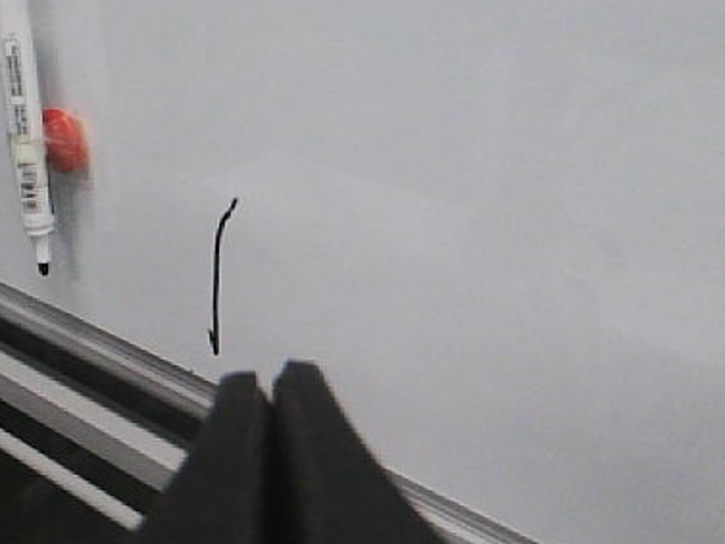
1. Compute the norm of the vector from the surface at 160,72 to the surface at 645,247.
About 18.9 cm.
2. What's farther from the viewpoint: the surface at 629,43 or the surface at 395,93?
The surface at 395,93.
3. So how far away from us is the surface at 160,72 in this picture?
About 35.5 cm.
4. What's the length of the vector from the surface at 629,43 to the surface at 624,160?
About 3.3 cm.
